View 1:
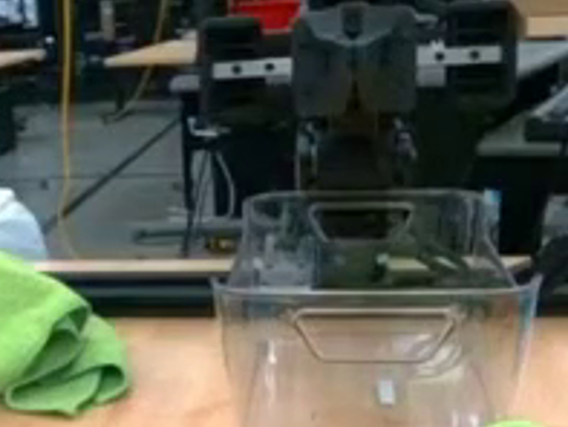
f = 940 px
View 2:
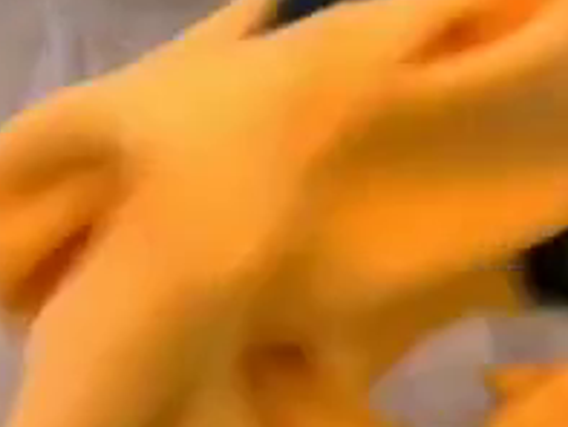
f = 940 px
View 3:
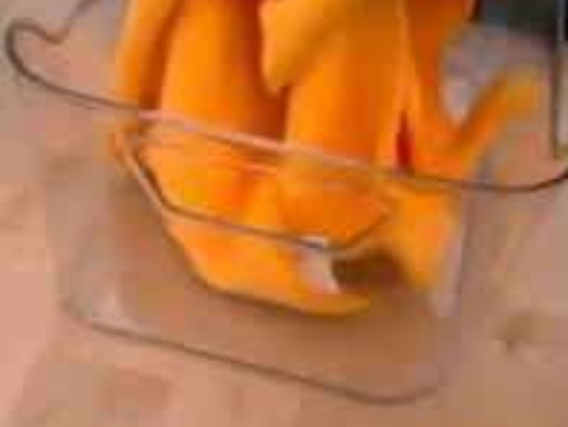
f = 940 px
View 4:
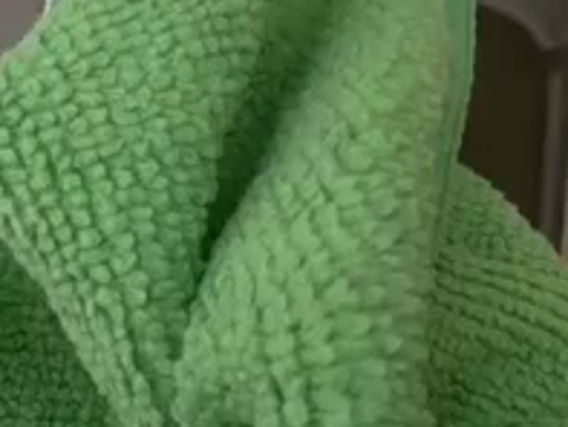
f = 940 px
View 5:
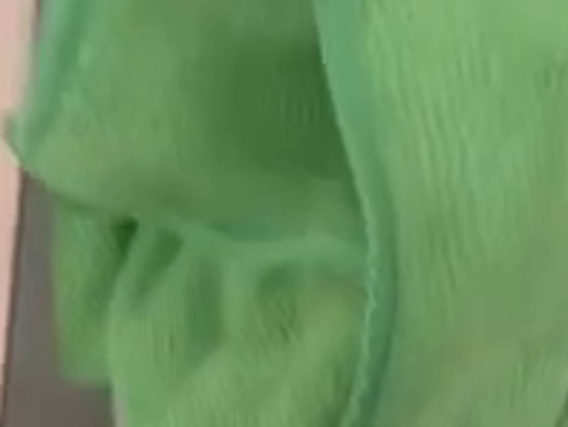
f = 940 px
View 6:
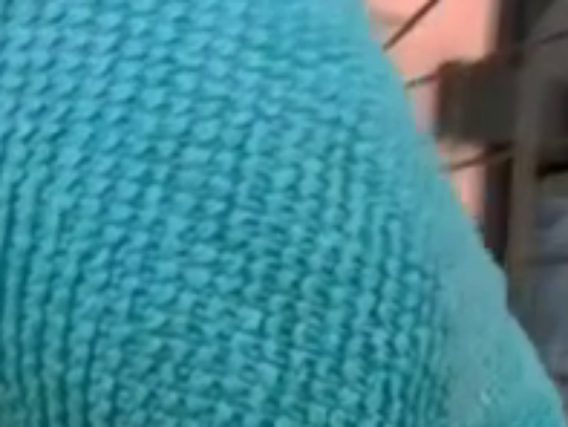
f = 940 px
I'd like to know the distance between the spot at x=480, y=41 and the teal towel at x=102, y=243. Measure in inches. Approx. 11.1 inches
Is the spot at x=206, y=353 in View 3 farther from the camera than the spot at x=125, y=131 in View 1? No
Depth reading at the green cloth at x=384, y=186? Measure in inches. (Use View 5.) Approx. 5.2 inches
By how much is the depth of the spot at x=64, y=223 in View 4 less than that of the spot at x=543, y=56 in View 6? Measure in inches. 10.1 inches
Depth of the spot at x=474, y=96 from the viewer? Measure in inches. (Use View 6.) Approx. 12.8 inches
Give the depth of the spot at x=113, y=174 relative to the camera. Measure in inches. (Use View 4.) Approx. 3.6 inches
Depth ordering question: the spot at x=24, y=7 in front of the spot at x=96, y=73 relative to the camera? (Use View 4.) No
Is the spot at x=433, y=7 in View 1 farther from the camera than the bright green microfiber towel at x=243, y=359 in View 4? Yes
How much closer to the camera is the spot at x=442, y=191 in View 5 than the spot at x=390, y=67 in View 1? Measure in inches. 16.4 inches
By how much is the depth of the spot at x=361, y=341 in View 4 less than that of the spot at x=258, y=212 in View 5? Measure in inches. 4.3 inches
